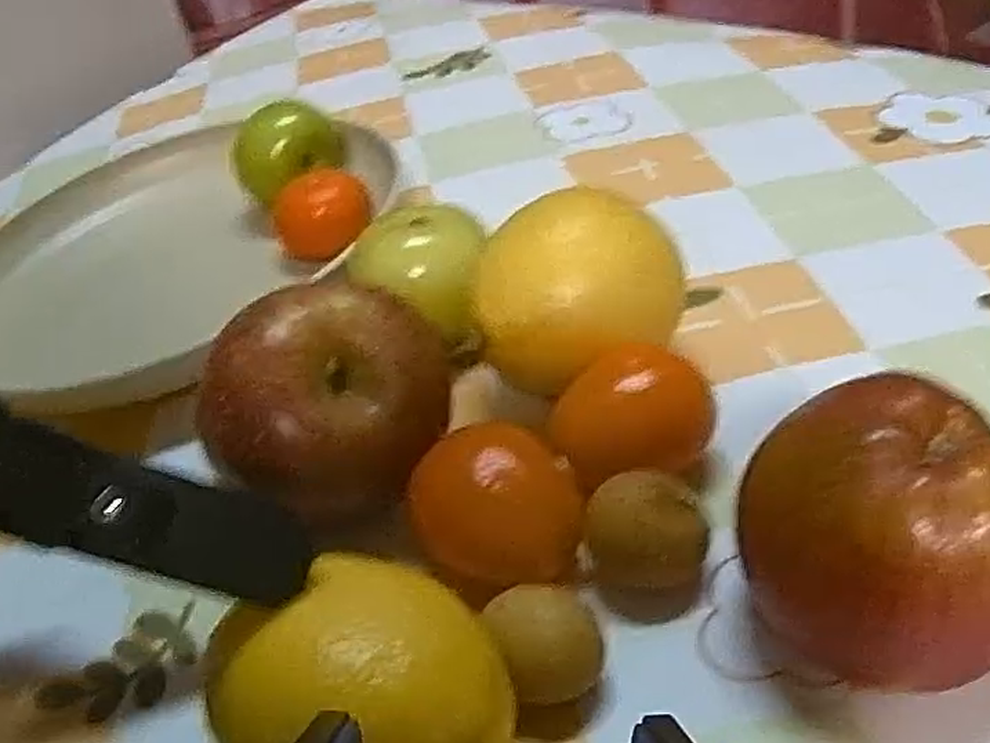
distance from camera to the plate near (100, 296)?

0.386 m

How much is the width of the yellow lemon near (576, 278)?

0.057 m

The red apple near (898, 526) — depth?

0.175 m

What is the Euclidean distance between the yellow lemon near (576, 278) and the plate near (100, 296)?

0.218 m

